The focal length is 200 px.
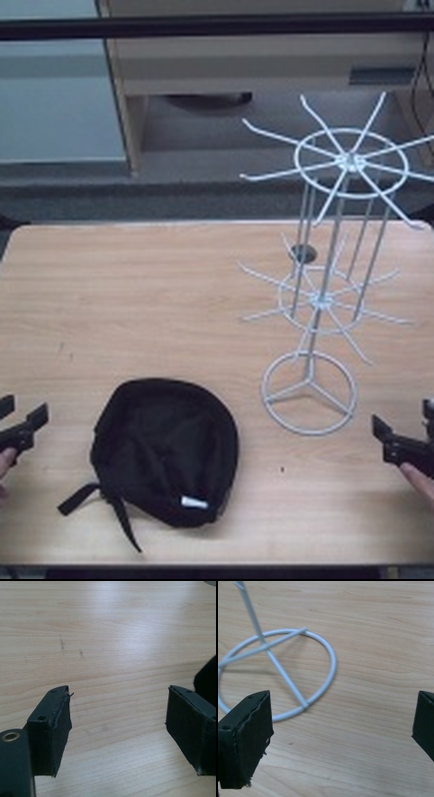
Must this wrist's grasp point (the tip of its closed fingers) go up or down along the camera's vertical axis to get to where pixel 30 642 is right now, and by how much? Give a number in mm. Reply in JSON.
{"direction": "up", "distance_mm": 63}

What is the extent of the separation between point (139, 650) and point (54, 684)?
12.1cm

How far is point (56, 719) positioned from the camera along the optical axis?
0.249 ft

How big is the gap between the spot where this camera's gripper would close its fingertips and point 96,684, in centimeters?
9.5

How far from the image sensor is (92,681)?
0.683ft

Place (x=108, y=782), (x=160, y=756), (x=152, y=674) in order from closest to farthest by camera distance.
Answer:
(x=108, y=782) → (x=160, y=756) → (x=152, y=674)

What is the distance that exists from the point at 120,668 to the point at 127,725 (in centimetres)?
7.4

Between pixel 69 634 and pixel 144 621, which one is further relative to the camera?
pixel 144 621

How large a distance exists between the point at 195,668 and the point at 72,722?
17.5cm

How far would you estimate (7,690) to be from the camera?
181mm

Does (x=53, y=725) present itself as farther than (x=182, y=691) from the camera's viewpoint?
No

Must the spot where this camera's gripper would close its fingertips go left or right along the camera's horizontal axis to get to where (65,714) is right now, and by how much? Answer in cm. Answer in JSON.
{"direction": "left", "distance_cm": 2.3}

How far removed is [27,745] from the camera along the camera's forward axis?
2.40 inches

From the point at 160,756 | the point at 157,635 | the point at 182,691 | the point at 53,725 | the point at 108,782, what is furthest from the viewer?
the point at 157,635

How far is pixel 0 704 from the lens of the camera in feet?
0.559

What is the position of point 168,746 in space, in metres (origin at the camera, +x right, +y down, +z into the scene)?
(0.054, 0.051, 0.176)

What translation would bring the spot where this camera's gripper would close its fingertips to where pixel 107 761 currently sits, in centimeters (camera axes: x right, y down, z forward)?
(-0.4, 5.1, 4.3)

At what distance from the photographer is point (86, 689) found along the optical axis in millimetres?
200

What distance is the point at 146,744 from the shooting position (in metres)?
0.173

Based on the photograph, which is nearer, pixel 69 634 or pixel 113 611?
pixel 69 634

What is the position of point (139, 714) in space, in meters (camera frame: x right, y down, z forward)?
(0.031, 0.025, 0.192)

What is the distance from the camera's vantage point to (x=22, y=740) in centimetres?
6.3

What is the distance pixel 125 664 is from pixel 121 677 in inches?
0.94

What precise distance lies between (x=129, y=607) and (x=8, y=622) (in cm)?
19.0

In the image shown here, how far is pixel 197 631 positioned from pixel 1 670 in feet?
0.946

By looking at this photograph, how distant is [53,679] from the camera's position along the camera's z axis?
0.200 metres

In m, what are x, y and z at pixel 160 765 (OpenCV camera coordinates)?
(0.043, 0.063, 0.164)
